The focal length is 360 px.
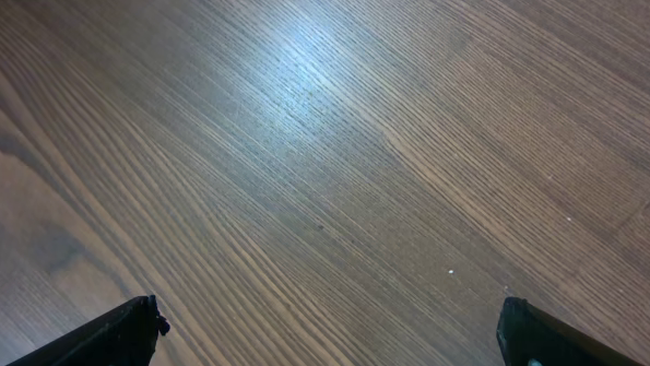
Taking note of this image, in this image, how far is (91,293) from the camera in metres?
0.302

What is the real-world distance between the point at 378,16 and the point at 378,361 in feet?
0.851

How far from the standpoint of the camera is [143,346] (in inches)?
3.48

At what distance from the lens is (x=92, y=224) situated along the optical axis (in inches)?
11.99

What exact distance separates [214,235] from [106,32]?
203 millimetres

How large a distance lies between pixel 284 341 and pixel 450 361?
123mm

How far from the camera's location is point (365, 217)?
26.5 centimetres

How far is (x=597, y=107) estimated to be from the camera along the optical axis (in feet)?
0.796

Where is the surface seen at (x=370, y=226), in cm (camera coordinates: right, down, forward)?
(3.4, 3.3, 26.4)

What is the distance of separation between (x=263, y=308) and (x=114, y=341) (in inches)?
8.19

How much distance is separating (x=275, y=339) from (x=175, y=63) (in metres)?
0.238

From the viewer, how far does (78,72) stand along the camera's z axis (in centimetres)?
31.4

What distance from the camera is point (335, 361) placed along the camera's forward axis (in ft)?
0.864

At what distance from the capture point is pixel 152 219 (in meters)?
0.295

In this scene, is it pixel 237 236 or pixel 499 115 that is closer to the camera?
pixel 499 115

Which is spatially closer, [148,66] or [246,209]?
[246,209]

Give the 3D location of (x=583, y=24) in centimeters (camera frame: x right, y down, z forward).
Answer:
(18.3, -11.2, 24.7)

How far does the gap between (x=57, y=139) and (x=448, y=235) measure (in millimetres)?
339

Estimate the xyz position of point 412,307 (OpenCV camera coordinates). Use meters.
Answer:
(0.064, 0.091, 0.256)

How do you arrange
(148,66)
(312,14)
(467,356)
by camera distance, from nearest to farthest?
(467,356) < (312,14) < (148,66)

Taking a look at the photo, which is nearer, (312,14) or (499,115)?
(499,115)

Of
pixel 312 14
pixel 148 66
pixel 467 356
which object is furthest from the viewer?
pixel 148 66

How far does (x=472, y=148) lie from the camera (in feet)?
0.836
